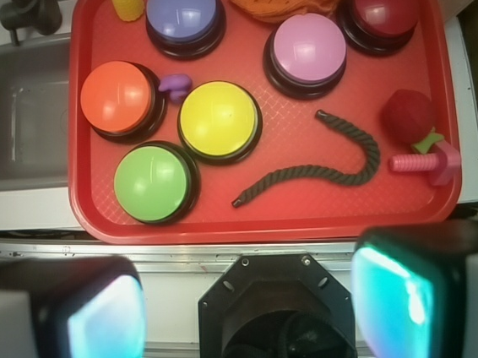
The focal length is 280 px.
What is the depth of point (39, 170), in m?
0.316
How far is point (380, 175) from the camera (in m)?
0.302
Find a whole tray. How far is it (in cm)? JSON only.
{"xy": [271, 211], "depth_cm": 30.2}
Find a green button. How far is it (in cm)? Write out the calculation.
Position in the image: (152, 183)
Opposite edges: (152, 146), (152, 222)
Span in pixels = 222 - 146 = 76 px
Actual span ≈ 7.2 cm
Distance from the camera = focal length × actual span / span in pixels = 280 × 7.2 / 76 = 26.5 cm
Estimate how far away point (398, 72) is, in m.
0.310
